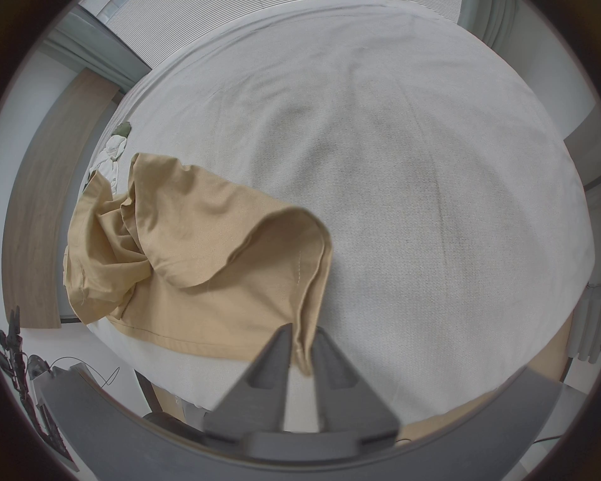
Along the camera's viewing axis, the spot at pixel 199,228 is 13 cm out.
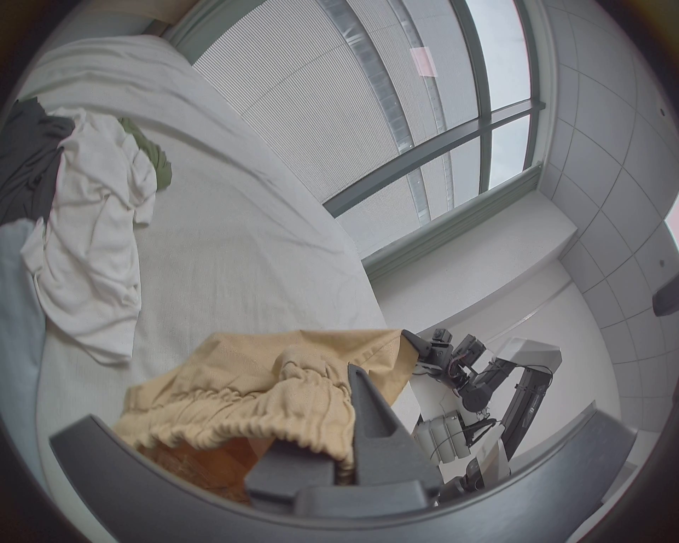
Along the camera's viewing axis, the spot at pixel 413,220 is 176 cm out.
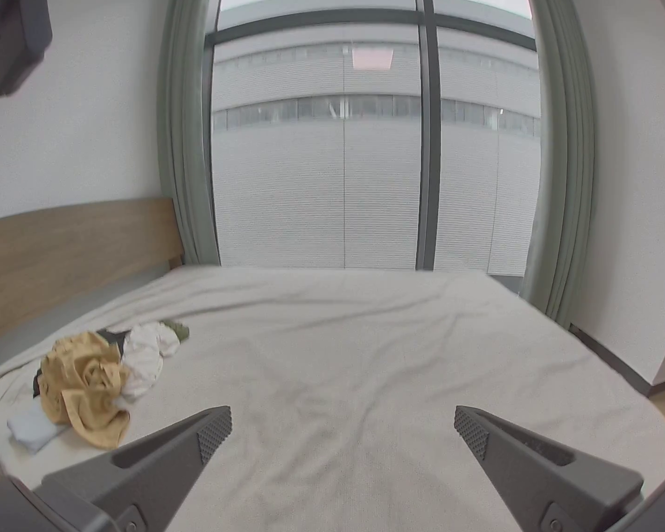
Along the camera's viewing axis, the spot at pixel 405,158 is 140 cm out.
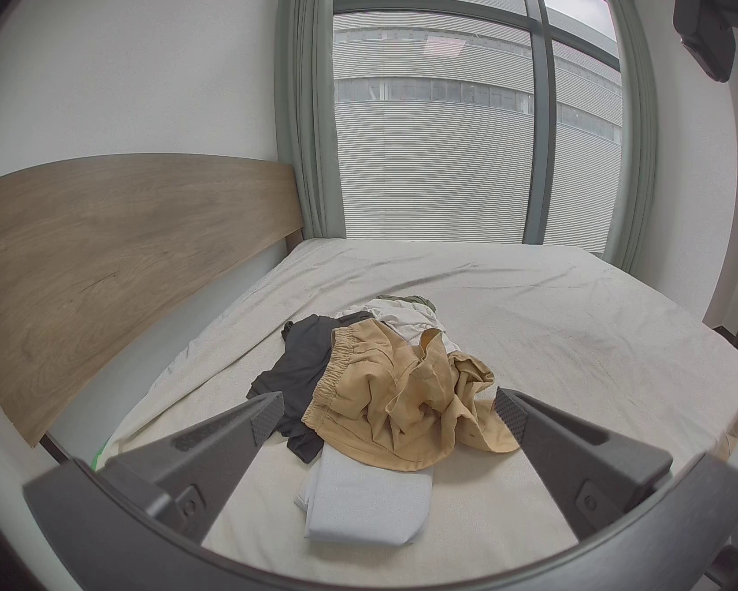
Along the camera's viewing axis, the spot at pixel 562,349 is 45 cm out.
